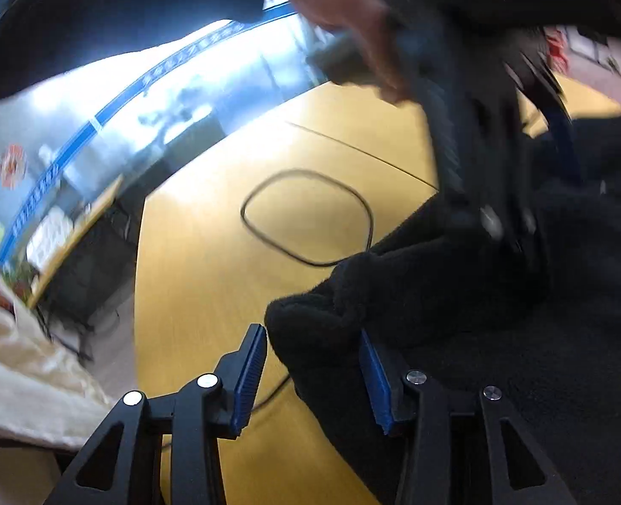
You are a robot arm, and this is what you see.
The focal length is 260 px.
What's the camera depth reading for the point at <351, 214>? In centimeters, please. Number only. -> 27.3
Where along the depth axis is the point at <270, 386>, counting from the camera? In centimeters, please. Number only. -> 18.2
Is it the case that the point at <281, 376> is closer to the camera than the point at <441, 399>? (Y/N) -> N.
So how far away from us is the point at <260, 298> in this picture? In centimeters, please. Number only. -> 24.4
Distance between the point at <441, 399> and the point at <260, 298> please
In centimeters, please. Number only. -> 20.1
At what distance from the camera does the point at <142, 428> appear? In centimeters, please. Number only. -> 5.3
